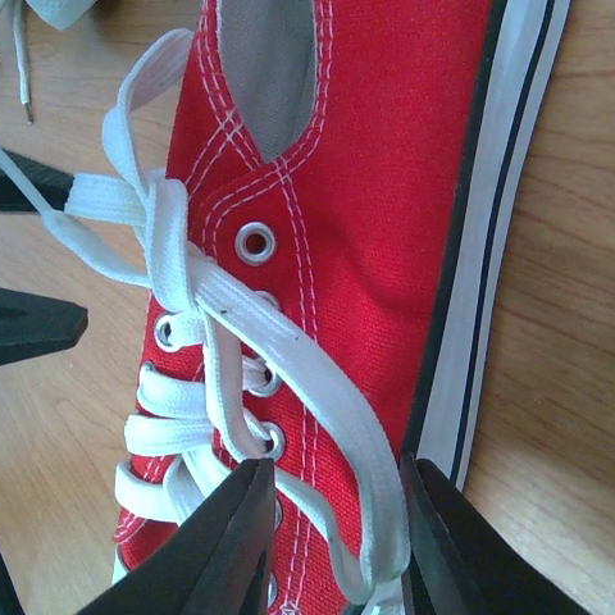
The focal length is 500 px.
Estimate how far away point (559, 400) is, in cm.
11.0
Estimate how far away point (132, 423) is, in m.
0.127
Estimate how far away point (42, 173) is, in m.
0.117
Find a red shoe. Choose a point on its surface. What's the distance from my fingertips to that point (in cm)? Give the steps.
Where the fingertips would meet: pixel (335, 484), depth ≈ 9.5 cm
Red shoe: pixel (336, 121), depth ≈ 11.3 cm
Ahead = object depth − fingertip depth = 11.3 − 9.5 = 1.8 cm
Right of the fingertips ≈ 0.0 cm
Down from the fingertips ≈ -7.6 cm
Straight-line distance = √(ahead² + right² + down²) = √(1.8² + 0.0² + (-7.6)²) = 7.8 cm
